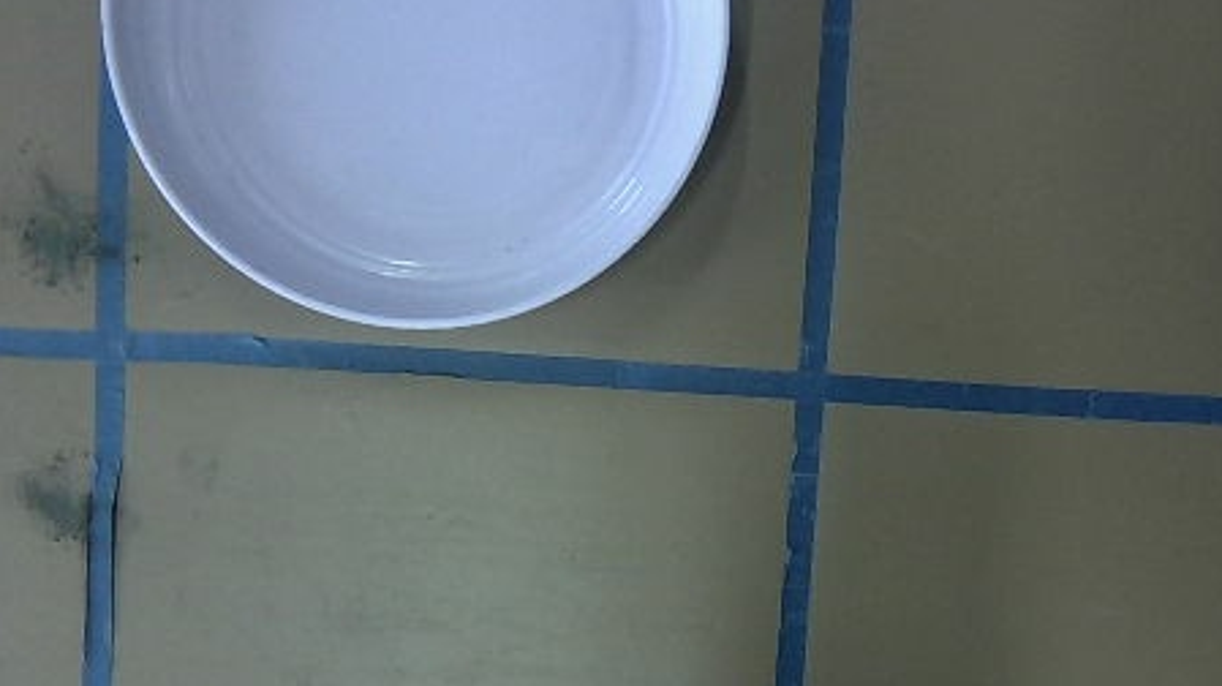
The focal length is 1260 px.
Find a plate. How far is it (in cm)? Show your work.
Position in the image: (415, 34)
Opposite edges: (107, 63), (722, 63)
Size in pixels = 722 - 107 = 615 px
True size ≈ 19.4 cm
Distance from the camera = focal length · true size / size in pixels = 1260 · 19.4 / 615 = 39.7 cm
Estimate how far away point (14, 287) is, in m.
0.43
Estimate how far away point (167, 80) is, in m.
0.41
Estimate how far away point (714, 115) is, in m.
0.41
